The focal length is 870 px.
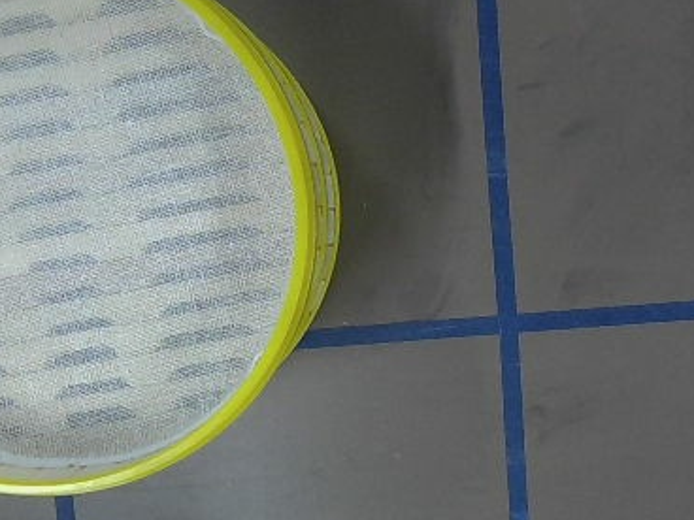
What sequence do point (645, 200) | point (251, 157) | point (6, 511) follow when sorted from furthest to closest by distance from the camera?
1. point (6, 511)
2. point (645, 200)
3. point (251, 157)

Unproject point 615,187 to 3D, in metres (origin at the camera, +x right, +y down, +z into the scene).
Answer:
(0.136, -0.037, 0.437)

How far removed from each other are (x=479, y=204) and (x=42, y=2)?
0.719 ft

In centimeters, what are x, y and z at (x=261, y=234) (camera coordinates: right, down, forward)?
(-3.5, -1.0, 36.3)

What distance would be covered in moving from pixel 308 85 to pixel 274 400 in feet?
0.54

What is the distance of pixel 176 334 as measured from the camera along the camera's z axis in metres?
0.37

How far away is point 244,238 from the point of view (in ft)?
1.19

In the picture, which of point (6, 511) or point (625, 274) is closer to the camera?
point (625, 274)

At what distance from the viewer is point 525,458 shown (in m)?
0.45

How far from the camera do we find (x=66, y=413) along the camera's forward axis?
0.38 meters

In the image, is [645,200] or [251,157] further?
[645,200]

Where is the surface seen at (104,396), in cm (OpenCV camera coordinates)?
(-10.3, 5.9, 37.6)

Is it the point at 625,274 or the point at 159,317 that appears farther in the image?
the point at 625,274

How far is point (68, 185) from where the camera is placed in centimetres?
37.1

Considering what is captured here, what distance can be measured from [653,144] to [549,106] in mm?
56

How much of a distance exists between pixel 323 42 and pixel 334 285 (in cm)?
12.3

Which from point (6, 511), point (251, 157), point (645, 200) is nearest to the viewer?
point (251, 157)

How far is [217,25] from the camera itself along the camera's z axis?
322mm

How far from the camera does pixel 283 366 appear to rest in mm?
459

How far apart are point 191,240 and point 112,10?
96 millimetres

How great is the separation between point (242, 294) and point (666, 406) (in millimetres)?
232

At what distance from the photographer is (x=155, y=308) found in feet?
1.22

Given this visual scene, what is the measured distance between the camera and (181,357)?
37.2 centimetres
